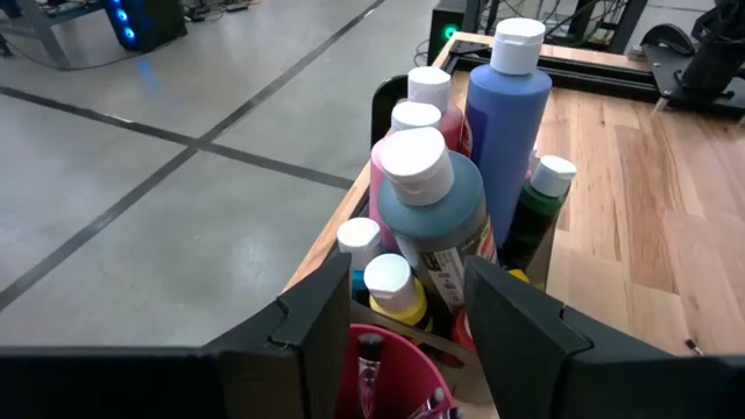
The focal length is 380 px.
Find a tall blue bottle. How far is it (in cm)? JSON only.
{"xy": [510, 86], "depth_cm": 22.1}
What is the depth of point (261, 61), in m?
2.756
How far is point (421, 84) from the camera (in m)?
0.237
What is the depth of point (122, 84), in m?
2.468
